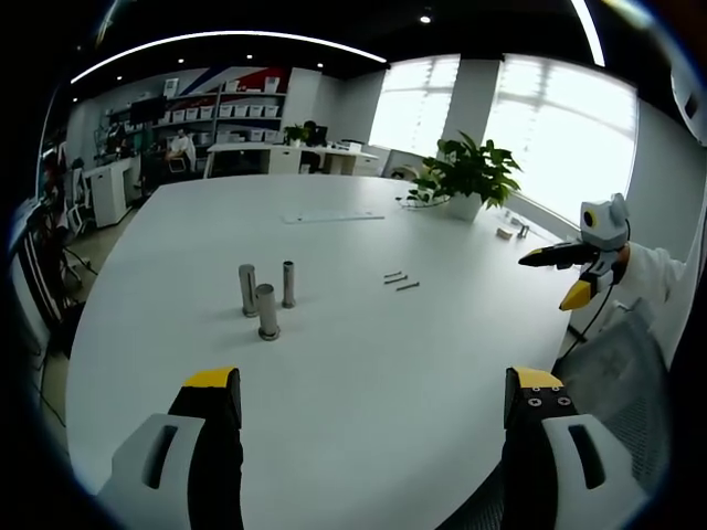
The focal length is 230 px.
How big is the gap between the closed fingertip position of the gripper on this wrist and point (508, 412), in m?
0.071

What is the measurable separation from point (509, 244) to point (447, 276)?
0.516 m

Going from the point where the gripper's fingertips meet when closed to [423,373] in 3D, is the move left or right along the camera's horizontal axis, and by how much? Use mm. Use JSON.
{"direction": "right", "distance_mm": 60}

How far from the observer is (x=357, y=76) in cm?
397.8

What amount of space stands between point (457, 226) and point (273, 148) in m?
2.550

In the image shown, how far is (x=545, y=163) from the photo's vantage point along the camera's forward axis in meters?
1.705

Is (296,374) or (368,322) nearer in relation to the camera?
(296,374)

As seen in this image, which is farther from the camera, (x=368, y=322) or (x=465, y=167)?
(x=465, y=167)

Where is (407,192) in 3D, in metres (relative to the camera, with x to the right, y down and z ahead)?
(0.191, -0.383, 1.100)

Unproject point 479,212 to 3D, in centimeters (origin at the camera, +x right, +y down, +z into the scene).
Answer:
(62.0, -32.1, 117.0)

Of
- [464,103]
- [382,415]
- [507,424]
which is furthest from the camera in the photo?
[464,103]

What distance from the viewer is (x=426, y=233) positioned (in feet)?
2.098

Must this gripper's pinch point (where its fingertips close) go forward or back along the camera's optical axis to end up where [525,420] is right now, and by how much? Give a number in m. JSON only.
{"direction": "back", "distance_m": 0.057}

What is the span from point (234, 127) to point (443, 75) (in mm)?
4078

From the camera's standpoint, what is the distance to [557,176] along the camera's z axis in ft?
5.352

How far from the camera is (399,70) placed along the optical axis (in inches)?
119.21

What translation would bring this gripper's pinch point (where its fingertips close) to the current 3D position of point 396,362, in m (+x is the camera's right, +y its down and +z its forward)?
(0.028, 0.048, 0.137)

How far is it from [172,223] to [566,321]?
0.968 meters

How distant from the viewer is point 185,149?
2.583 m

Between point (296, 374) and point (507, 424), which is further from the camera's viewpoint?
point (296, 374)

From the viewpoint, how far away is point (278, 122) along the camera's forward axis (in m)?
4.095

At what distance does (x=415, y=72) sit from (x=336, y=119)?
264.2 centimetres

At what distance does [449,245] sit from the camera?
0.599 metres

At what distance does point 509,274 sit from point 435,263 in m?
0.234

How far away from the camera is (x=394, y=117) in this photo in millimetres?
3399

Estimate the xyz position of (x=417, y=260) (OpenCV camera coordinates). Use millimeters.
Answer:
(102, -21, 486)

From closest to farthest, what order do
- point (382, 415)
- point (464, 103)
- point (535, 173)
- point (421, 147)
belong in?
point (382, 415) → point (535, 173) → point (464, 103) → point (421, 147)
